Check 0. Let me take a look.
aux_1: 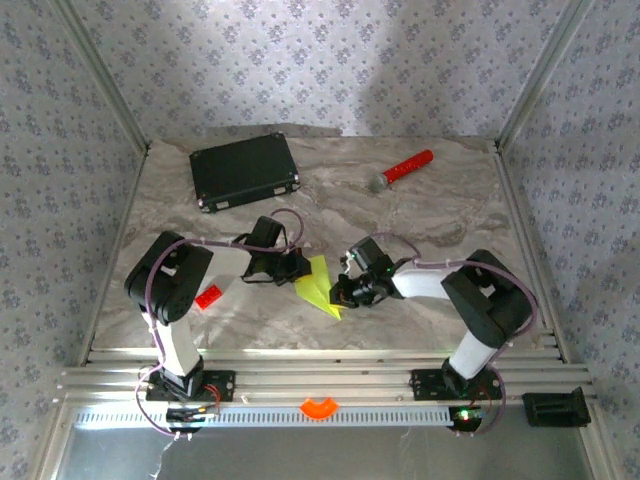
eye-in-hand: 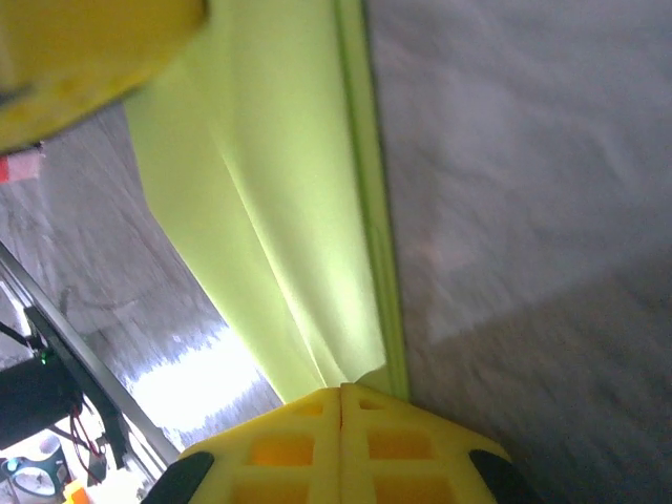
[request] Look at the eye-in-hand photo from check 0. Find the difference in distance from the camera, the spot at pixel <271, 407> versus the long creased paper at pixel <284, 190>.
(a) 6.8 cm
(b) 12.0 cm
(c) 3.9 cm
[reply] (c) 3.9 cm
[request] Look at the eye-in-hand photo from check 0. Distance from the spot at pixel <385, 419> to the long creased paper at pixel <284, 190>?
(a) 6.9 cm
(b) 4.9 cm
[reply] (b) 4.9 cm
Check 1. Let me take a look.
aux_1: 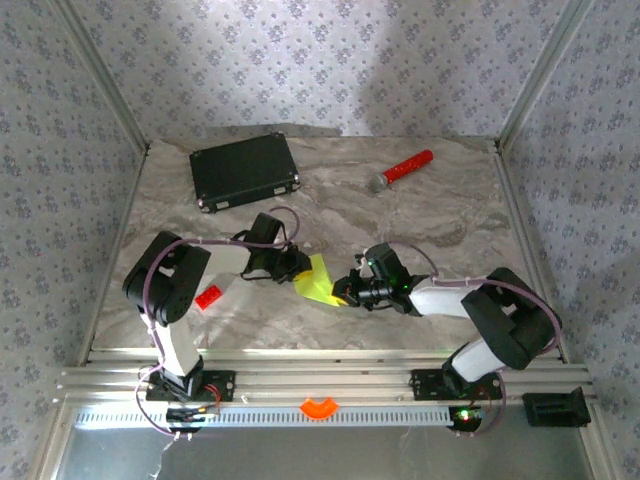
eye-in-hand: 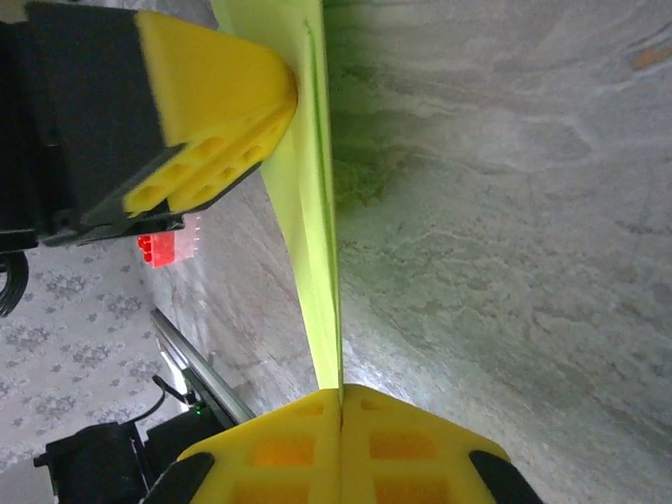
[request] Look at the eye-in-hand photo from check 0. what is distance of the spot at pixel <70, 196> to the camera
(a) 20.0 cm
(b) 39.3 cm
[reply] (a) 20.0 cm
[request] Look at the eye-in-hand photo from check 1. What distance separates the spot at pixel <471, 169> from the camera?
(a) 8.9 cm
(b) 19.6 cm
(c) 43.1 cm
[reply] (a) 8.9 cm
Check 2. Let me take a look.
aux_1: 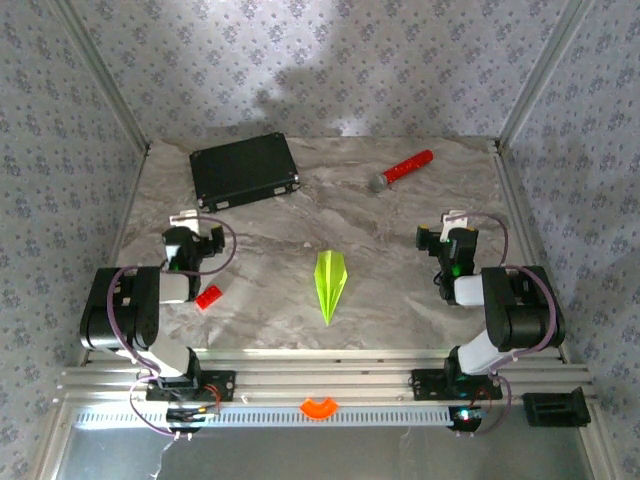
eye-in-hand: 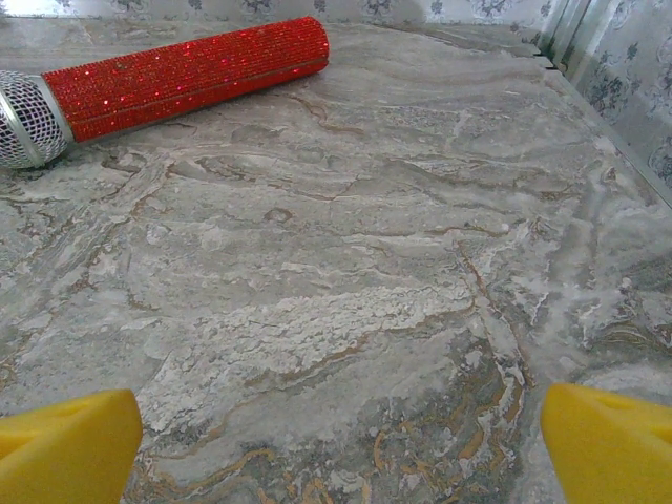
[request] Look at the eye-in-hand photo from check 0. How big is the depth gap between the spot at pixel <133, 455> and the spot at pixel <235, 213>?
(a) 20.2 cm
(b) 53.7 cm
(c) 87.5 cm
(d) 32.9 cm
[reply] (a) 20.2 cm
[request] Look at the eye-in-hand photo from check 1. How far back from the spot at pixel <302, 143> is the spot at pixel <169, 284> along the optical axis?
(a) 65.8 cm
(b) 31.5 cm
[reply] (b) 31.5 cm
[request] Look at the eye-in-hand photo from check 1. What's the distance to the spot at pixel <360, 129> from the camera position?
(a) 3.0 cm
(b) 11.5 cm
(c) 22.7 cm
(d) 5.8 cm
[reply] (b) 11.5 cm
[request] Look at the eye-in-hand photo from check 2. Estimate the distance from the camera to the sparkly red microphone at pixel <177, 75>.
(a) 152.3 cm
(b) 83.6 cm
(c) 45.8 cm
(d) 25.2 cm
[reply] (d) 25.2 cm
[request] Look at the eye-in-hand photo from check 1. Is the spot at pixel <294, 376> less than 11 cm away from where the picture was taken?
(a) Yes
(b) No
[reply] (b) No
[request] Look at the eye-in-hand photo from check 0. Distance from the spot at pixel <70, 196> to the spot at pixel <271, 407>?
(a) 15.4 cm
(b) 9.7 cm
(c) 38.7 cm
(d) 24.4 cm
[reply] (a) 15.4 cm
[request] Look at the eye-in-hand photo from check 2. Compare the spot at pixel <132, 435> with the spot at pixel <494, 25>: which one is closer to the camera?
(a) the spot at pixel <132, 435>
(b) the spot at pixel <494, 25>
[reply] (a) the spot at pixel <132, 435>
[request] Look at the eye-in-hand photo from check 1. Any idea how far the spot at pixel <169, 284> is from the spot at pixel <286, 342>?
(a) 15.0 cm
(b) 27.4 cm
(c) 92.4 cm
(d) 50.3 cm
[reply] (b) 27.4 cm
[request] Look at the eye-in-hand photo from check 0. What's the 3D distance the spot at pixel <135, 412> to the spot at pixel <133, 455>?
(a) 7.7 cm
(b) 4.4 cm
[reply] (a) 7.7 cm
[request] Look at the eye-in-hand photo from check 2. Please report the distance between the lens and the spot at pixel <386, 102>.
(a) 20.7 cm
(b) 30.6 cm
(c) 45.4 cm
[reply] (b) 30.6 cm
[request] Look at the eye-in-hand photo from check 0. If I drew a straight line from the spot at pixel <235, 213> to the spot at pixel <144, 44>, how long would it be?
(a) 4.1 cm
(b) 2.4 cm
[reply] (a) 4.1 cm
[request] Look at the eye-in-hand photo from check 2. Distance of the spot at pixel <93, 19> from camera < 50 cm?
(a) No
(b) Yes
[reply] (b) Yes
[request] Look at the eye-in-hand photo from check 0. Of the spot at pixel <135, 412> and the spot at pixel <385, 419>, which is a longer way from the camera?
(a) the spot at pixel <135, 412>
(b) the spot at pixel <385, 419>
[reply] (a) the spot at pixel <135, 412>
